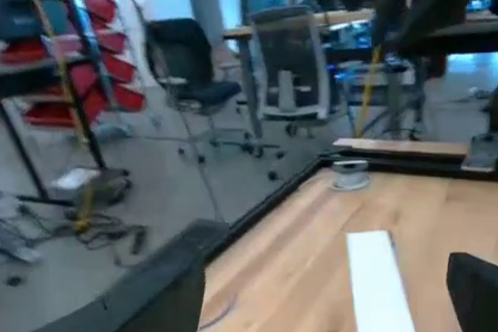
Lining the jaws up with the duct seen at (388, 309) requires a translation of 3.1 inches to the right and 6.8 inches down.
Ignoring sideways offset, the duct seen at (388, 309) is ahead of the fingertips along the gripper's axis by 8.9 inches.
